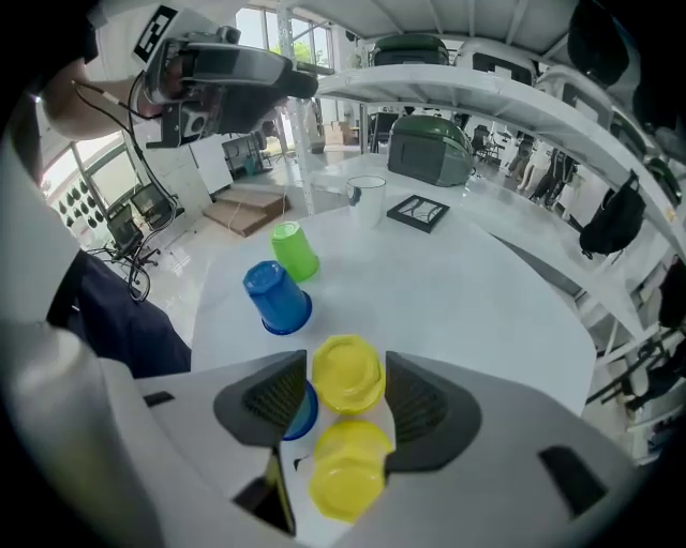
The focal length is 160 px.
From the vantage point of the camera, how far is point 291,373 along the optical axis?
0.271 feet

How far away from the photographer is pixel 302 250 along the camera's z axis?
234mm

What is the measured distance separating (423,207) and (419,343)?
1.162 ft

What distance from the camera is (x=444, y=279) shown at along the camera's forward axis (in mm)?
239

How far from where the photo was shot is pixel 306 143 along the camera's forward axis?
57.6 centimetres

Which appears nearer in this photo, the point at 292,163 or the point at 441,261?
the point at 441,261

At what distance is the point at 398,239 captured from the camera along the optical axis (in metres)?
0.313

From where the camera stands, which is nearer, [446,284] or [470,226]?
[446,284]

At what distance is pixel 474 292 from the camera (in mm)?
217

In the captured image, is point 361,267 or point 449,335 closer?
point 449,335

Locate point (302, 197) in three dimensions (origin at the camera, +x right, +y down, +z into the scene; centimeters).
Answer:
(-50.2, -86.0, 167.7)

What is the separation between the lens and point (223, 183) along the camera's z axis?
2.252 metres

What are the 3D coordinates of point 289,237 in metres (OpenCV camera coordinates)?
(-0.079, -0.051, 0.210)

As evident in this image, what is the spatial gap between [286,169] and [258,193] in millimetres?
860

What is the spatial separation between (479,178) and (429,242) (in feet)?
2.700

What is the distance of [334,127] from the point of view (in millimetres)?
3594

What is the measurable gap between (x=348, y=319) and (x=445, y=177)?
0.611m
